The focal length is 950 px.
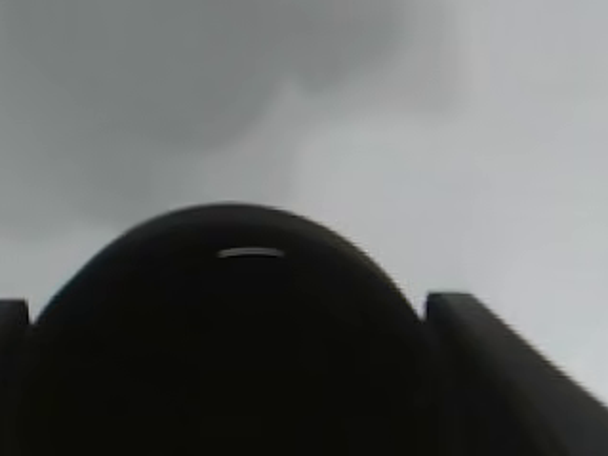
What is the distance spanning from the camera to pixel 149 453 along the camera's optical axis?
127 mm

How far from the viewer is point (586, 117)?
19.8cm

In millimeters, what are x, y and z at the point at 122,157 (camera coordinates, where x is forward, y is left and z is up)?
(189, 36, 14)

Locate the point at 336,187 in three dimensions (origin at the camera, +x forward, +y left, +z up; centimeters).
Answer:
(19.6, -0.7, 0.8)

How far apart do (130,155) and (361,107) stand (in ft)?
0.156

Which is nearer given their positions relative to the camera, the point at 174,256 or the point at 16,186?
the point at 174,256

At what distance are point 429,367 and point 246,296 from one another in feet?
0.081

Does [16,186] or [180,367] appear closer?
[180,367]

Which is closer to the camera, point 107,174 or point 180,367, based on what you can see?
point 180,367

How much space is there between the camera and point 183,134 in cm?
19.1

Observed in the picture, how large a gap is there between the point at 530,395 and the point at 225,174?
0.349ft

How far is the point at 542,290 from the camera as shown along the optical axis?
204 mm

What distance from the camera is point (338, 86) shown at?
0.193 meters

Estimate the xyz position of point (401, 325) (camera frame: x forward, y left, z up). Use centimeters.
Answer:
(12.8, -1.2, -1.2)

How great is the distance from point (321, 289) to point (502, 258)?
3.29 inches

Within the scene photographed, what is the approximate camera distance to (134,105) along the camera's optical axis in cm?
18.7

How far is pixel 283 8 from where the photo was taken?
0.189 m

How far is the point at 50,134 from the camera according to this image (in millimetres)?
186

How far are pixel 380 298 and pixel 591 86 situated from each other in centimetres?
9.1

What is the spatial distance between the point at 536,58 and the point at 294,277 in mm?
92

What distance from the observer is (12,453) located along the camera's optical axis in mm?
121
